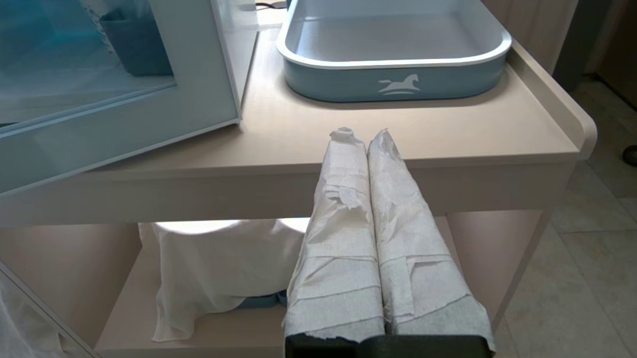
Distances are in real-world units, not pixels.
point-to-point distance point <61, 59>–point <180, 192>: 12.2 inches
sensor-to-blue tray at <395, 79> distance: 20.3 inches
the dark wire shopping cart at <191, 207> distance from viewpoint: not in frame
